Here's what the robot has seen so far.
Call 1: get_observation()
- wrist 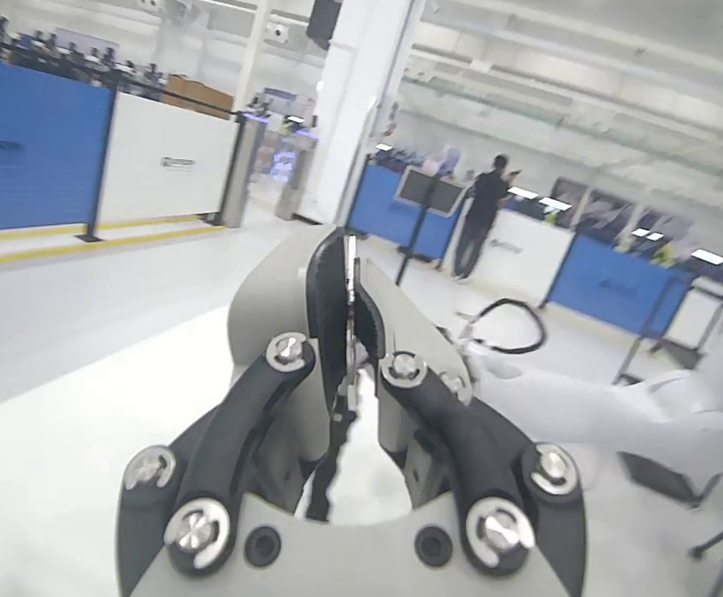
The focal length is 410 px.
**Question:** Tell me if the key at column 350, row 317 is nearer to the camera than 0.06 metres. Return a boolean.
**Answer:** false

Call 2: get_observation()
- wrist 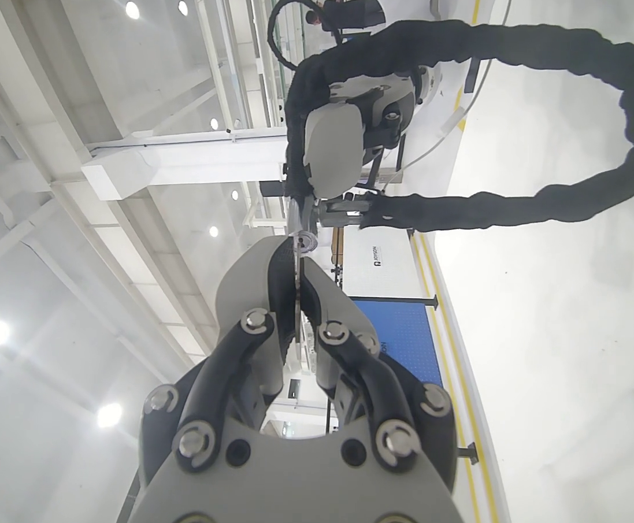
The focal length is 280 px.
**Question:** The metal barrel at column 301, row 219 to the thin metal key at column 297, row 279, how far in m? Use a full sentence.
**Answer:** Taking depth into account, the metal barrel at column 301, row 219 and the thin metal key at column 297, row 279 are 0.06 metres apart.

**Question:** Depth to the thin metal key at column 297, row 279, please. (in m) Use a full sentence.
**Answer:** The thin metal key at column 297, row 279 lies at roughly 0.11 metres from the camera.

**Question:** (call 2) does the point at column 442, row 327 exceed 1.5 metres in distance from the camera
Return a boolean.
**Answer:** true

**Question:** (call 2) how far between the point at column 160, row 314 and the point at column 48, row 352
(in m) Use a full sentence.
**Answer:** The point at column 48, row 352 lies at a distance from the point at column 160, row 314 of about 2.01 metres.

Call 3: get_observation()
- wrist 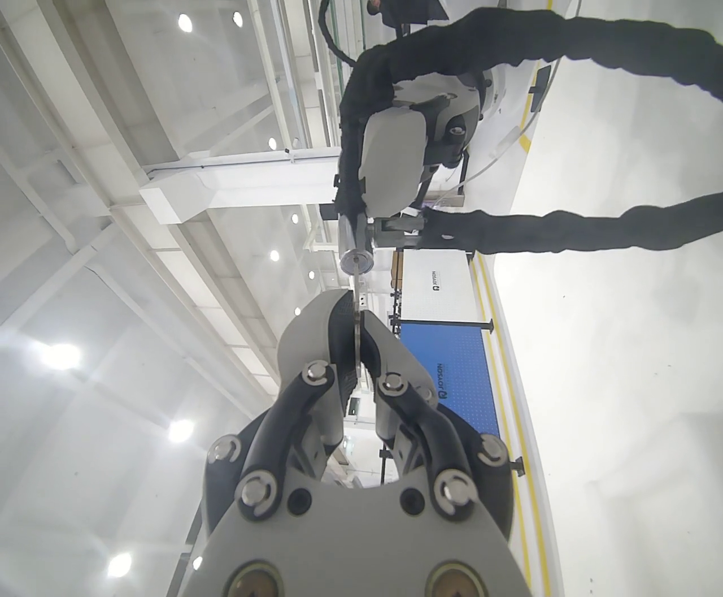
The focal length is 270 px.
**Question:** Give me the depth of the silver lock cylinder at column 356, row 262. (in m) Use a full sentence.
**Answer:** Seen from the camera, the silver lock cylinder at column 356, row 262 lies at a depth of 0.15 metres.

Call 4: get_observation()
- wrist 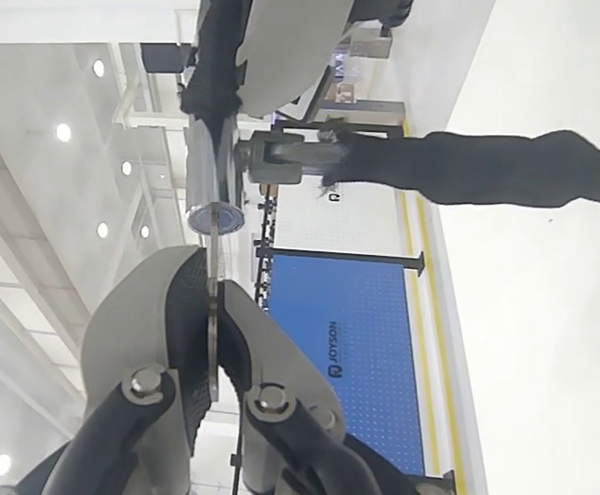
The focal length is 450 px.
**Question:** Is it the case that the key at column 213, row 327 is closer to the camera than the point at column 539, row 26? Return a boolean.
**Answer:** true

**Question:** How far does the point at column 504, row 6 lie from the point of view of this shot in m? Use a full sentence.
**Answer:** As far as I can tell, the point at column 504, row 6 is 0.62 metres from the camera.

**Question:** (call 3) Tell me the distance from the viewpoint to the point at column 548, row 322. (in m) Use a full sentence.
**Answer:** As far as I can tell, the point at column 548, row 322 is 0.47 metres from the camera.

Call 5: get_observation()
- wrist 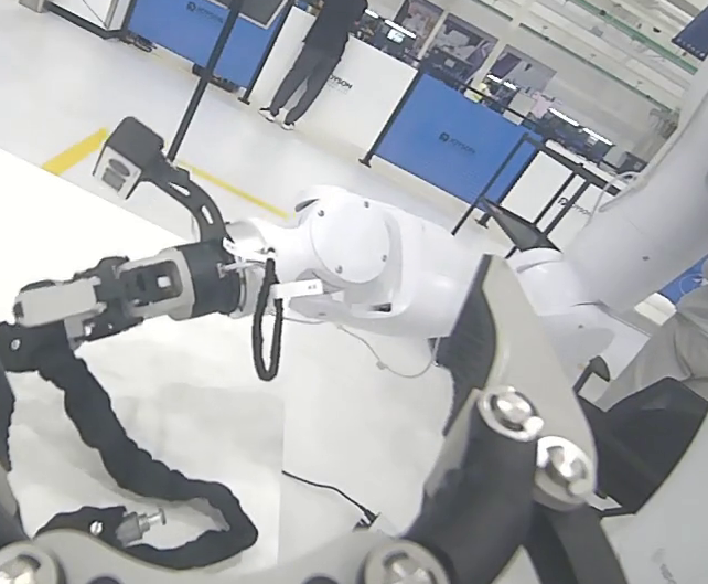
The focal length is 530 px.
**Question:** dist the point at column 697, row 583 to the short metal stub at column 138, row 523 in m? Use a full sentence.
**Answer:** Measured point to point, the point at column 697, row 583 and the short metal stub at column 138, row 523 are 0.37 metres apart.

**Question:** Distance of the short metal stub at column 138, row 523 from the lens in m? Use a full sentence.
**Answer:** The depth at the short metal stub at column 138, row 523 is 0.38 metres.

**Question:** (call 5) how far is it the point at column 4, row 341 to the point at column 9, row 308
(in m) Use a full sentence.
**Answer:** The distance of the point at column 4, row 341 from the point at column 9, row 308 is about 0.19 metres.

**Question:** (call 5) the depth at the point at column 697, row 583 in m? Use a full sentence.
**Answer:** Seen from the camera, the point at column 697, row 583 lies at a depth of 0.39 metres.

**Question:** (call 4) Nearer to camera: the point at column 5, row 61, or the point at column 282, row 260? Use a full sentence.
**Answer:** Between the point at column 5, row 61 and the point at column 282, row 260, the lens is nearest to the point at column 282, row 260.

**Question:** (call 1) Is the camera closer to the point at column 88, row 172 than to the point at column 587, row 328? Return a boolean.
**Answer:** true

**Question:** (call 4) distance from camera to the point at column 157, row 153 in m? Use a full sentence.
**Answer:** The distance between the camera and the point at column 157, row 153 comes out to 6.39 metres.

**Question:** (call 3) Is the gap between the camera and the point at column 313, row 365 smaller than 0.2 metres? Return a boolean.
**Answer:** true

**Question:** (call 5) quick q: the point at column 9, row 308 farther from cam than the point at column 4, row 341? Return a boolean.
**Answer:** true

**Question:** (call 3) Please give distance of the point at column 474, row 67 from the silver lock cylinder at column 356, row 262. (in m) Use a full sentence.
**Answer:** The straight-line distance between the point at column 474, row 67 and the silver lock cylinder at column 356, row 262 is 0.11 metres.

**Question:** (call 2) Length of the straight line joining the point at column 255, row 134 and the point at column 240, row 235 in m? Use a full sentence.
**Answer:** The distance from the point at column 255, row 134 to the point at column 240, row 235 is 2.82 metres.

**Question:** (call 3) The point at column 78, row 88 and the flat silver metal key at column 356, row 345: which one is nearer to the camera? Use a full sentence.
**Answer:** Between the flat silver metal key at column 356, row 345 and the point at column 78, row 88, the nearer to the camera turns out to be the flat silver metal key at column 356, row 345.

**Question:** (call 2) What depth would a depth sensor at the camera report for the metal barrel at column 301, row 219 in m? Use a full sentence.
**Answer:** The range from the camera to the metal barrel at column 301, row 219 is 0.17 metres.

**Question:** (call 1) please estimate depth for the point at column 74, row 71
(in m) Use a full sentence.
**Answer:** Along the camera's viewing axis, the point at column 74, row 71 is 2.33 metres out.

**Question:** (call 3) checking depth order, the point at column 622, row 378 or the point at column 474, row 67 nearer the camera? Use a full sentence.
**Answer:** Comparing the point at column 622, row 378 and the point at column 474, row 67, the smaller distance from the camera belongs to the point at column 474, row 67.

